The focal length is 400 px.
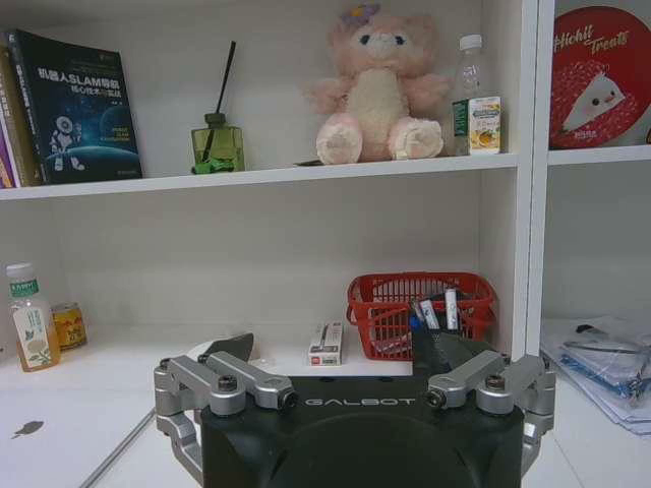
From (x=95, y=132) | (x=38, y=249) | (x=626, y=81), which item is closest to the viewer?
(x=626, y=81)

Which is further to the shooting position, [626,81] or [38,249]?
[38,249]

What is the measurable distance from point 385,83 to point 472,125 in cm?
17.3

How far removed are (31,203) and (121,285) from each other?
254mm

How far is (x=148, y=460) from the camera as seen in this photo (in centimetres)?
51.5

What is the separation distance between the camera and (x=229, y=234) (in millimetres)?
909

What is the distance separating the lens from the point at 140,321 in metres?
0.994

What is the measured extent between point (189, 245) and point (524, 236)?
0.685 metres

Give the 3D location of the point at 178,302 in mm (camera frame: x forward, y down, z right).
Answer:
(966, 115, -352)

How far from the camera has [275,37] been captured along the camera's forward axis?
0.795m

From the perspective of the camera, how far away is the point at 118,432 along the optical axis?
566 millimetres

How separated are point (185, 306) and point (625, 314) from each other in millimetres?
930

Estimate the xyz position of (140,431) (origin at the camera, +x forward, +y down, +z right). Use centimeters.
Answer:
(57.2, 24.7, -26.1)

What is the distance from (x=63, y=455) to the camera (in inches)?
20.73

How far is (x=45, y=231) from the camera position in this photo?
936mm

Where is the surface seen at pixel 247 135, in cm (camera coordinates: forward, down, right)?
(84.9, -24.4, -16.7)

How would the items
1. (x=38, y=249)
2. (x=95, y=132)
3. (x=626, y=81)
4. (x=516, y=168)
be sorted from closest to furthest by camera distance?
(x=516, y=168) < (x=626, y=81) < (x=95, y=132) < (x=38, y=249)

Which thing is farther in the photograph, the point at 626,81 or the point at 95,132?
the point at 95,132

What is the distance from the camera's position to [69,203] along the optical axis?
37.37 inches

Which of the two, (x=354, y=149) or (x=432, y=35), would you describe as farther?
(x=432, y=35)

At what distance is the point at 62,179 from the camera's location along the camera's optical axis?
714 mm

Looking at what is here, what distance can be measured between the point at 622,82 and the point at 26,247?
1177mm

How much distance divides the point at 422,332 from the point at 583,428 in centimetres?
22.6
